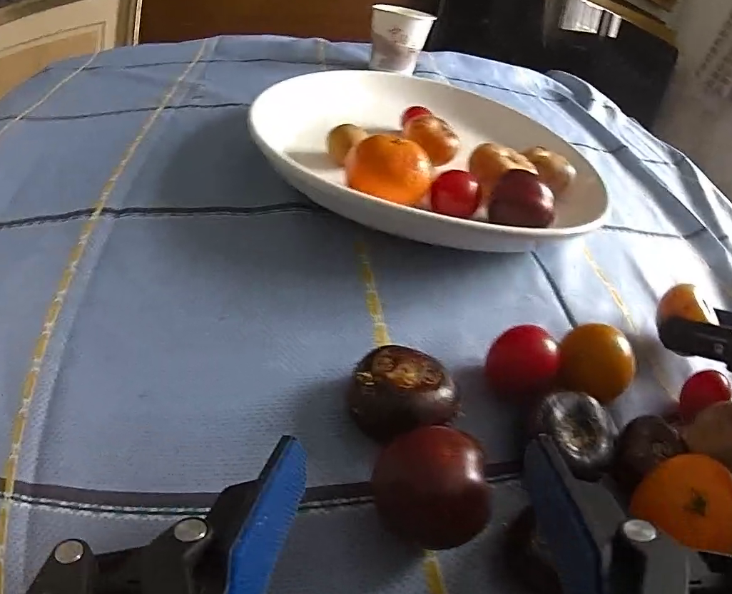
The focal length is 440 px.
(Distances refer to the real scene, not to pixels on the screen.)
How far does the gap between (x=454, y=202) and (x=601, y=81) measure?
1475 mm

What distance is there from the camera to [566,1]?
3.468 feet

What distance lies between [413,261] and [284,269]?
0.225ft

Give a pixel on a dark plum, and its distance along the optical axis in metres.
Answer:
[431,487], 0.114 metres

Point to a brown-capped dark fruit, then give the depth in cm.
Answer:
(404,393), 15.0 cm

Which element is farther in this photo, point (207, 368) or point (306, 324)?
point (306, 324)

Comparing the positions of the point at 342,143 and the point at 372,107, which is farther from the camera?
the point at 372,107

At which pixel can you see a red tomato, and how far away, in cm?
(522,359), 16.6 cm

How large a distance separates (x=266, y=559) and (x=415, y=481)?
0.05m

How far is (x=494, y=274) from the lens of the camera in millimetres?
238

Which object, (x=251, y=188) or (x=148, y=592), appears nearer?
(x=148, y=592)

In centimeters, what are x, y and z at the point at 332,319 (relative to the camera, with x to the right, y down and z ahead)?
(-1.5, 1.0, 19.7)

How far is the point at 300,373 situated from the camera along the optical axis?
0.17 meters

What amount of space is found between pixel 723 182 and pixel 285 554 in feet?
5.83

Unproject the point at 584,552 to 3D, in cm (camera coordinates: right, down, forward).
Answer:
(4.0, 4.7, 6.3)

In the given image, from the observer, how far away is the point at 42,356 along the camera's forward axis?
0.16 meters

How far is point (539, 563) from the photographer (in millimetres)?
114

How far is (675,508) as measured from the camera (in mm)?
103

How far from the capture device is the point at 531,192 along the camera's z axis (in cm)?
23.0

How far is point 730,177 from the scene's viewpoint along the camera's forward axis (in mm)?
1147
